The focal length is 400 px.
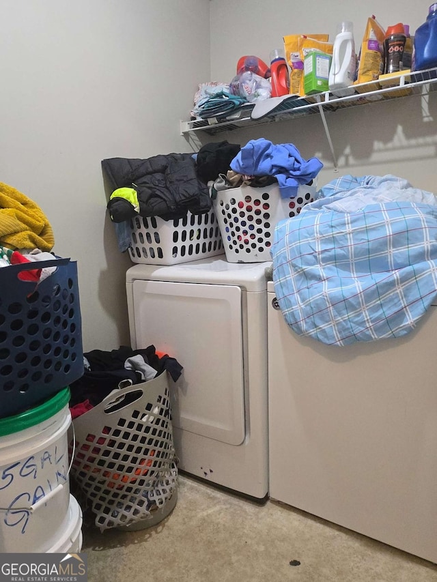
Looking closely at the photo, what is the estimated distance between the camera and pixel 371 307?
1.02 meters

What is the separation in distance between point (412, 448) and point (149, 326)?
93cm

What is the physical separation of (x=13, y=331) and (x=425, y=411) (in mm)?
1010

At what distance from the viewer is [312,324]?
1109mm

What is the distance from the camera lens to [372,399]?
112cm

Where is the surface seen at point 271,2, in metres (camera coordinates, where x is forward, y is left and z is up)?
(1.79, -0.24, 1.29)

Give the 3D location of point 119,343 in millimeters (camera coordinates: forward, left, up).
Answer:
(1663, 410, -219)

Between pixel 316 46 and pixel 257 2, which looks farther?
pixel 257 2

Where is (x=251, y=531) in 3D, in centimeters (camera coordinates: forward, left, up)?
(126, -10, -76)

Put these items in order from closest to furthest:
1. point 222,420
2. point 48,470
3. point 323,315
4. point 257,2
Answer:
point 48,470
point 323,315
point 222,420
point 257,2

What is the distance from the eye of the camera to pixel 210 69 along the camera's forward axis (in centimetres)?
202

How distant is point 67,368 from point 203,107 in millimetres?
1304

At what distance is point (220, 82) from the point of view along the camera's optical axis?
78.2 inches

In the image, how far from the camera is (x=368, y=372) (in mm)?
1109

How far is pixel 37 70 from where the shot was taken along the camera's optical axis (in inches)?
50.3

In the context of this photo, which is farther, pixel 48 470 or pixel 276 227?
pixel 276 227

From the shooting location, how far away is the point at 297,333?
1166mm

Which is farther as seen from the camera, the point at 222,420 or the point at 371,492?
the point at 222,420

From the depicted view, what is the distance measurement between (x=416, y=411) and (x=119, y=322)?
1114mm

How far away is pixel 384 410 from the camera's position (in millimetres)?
1107

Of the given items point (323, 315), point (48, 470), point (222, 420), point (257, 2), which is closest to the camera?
point (48, 470)

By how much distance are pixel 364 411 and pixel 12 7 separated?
1577 mm

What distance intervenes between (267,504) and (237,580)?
0.32 meters
